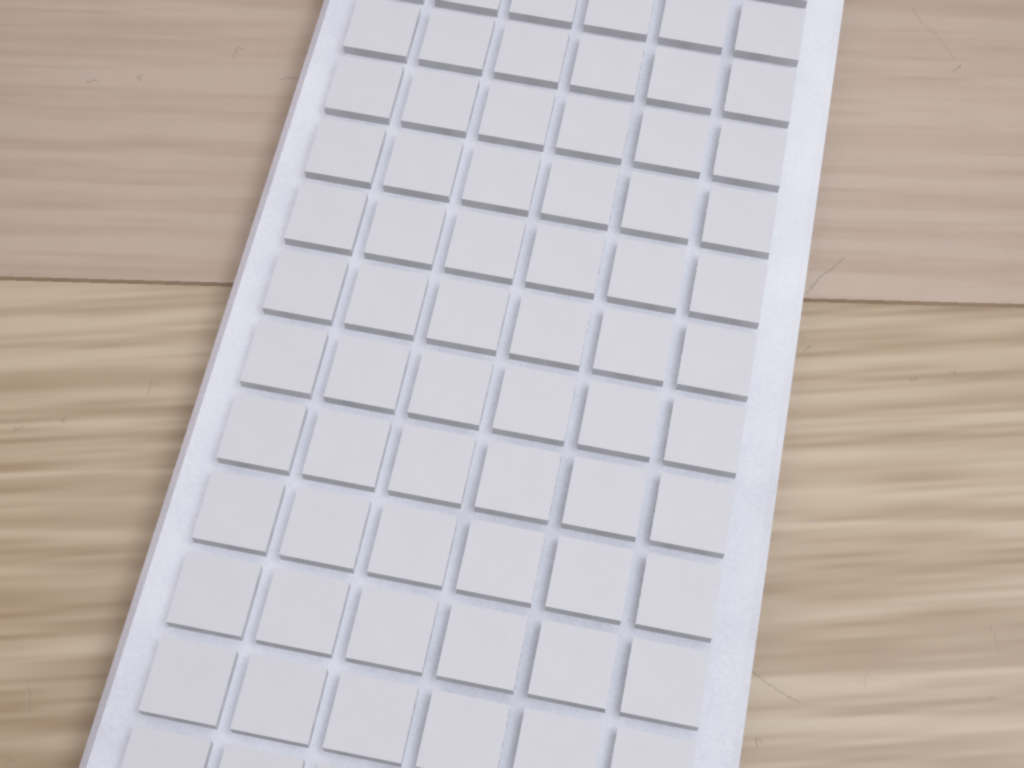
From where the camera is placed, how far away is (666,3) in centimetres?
42.0

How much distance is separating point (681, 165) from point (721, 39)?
0.040m

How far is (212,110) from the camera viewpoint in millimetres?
423

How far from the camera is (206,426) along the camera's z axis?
36.7 centimetres

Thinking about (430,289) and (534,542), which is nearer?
(534,542)

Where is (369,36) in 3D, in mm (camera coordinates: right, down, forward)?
(-35, -86, 413)

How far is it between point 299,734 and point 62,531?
0.260ft

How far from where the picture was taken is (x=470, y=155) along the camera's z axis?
401 millimetres

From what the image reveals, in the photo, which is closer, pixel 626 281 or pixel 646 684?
pixel 646 684

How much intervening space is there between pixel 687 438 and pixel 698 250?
0.050m

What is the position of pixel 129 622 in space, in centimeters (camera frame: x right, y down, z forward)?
(-8.0, 5.0, 34.7)

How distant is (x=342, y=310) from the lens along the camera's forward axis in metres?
0.381

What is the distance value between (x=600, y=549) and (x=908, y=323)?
103 mm

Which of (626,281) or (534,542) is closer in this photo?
(534,542)

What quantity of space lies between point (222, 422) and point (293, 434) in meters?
0.017

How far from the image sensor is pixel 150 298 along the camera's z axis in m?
0.400

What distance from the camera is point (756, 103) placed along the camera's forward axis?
1.332 feet

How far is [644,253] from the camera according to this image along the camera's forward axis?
1.266 feet

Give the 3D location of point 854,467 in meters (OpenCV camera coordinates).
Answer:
(0.079, 0.019, 0.383)

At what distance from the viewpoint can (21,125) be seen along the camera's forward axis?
1.378ft

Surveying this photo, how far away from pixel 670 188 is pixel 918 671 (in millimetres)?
124
